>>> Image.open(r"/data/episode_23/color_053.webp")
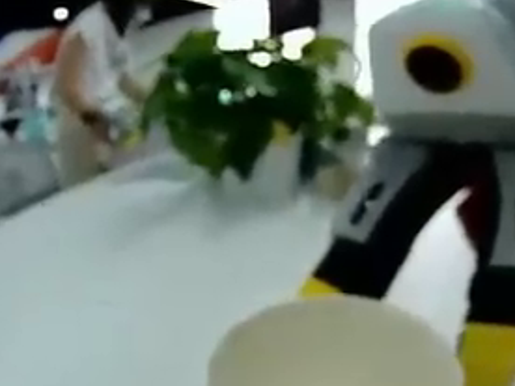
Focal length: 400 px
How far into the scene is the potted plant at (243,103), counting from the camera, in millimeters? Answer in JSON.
{"estimate_mm": 573}
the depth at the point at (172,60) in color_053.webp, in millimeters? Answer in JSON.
{"estimate_mm": 637}
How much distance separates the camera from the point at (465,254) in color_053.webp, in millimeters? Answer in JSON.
{"estimate_mm": 425}
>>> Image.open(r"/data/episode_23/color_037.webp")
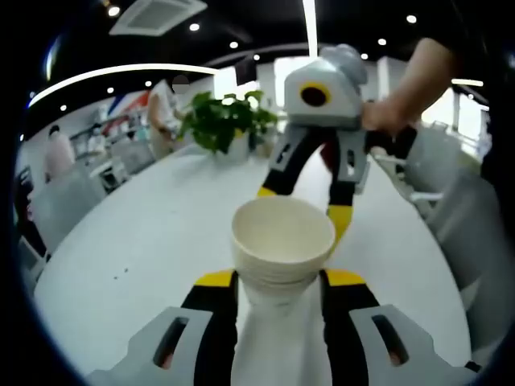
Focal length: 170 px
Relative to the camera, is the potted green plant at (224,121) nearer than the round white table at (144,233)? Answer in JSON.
{"estimate": false}
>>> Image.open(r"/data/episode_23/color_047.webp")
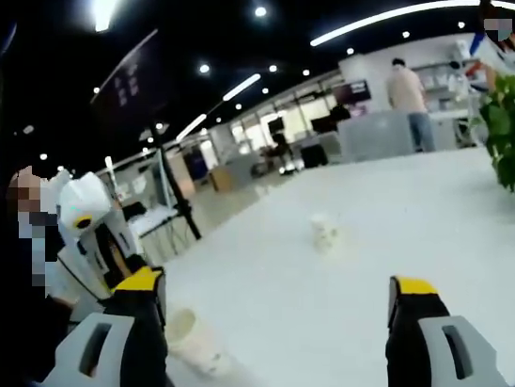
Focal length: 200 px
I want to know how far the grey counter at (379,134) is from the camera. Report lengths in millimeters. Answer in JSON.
{"estimate_mm": 925}
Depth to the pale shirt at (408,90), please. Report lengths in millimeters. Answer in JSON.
{"estimate_mm": 1569}
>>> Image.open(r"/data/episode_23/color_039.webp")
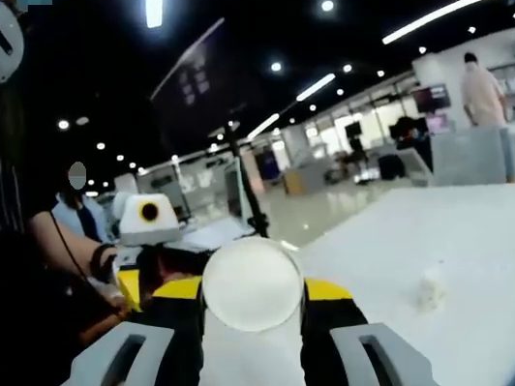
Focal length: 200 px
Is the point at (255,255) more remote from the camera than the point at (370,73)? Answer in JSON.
{"estimate": false}
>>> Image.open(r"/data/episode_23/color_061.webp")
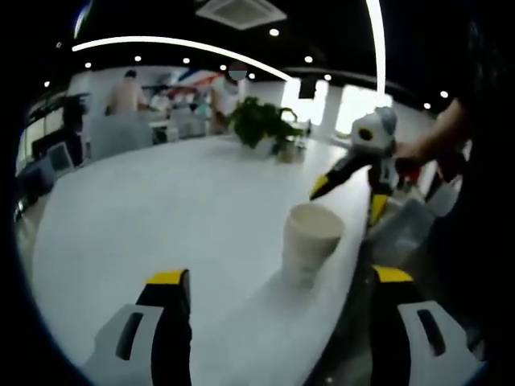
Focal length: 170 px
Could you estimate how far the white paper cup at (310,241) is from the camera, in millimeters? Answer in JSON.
{"estimate_mm": 183}
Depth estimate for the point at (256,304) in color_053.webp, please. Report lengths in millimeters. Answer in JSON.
{"estimate_mm": 349}
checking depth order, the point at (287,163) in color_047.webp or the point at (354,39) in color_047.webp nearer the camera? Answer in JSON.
{"estimate": "point at (354,39) in color_047.webp"}
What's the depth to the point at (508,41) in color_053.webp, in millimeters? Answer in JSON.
{"estimate_mm": 122}
